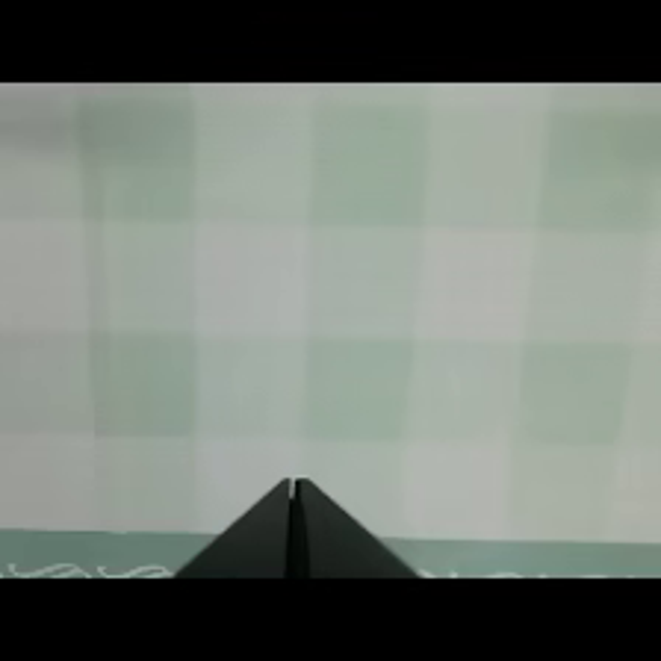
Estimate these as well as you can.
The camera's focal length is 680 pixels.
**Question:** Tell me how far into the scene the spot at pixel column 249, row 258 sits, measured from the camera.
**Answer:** About 10.0 inches

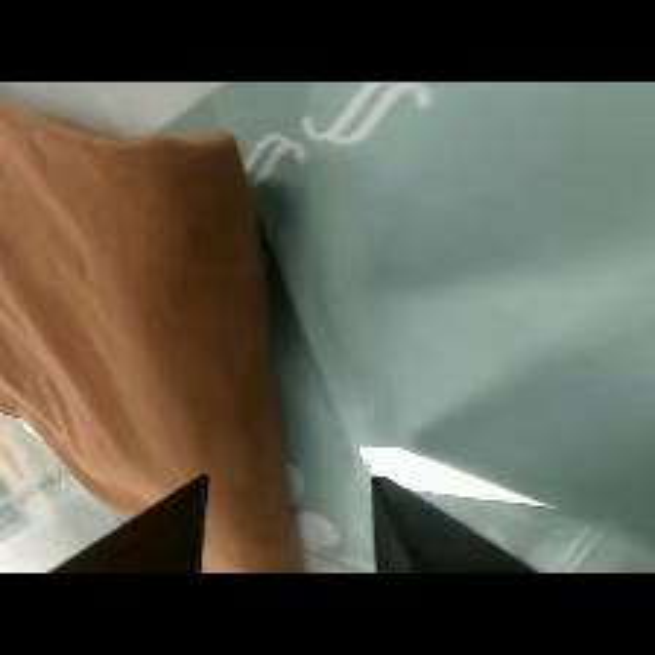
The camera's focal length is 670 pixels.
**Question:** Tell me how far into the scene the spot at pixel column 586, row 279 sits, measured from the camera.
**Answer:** About 4.6 inches

